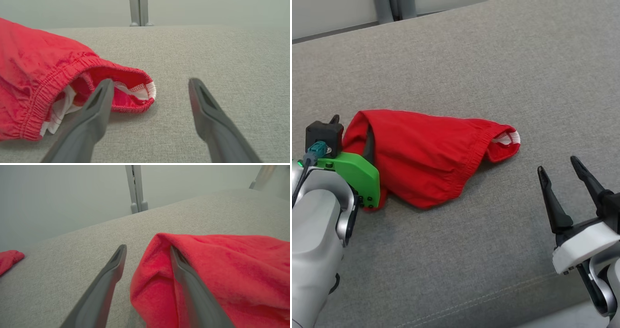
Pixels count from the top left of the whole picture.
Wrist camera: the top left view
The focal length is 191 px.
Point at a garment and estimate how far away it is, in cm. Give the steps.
Location: (12, 66)
Edges: (37, 140), (68, 37)
Size in pixels = sqrt((68 - 37)^2 + (140 - 37)^2) = 108 px
Physical size ≈ 11.2 cm
Distance from the camera = focal length * physical size / size in pixels = 191 * 11.2 / 108 = 19.8 cm
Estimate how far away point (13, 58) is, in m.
0.18
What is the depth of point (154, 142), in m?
0.20
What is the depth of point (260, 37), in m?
0.39
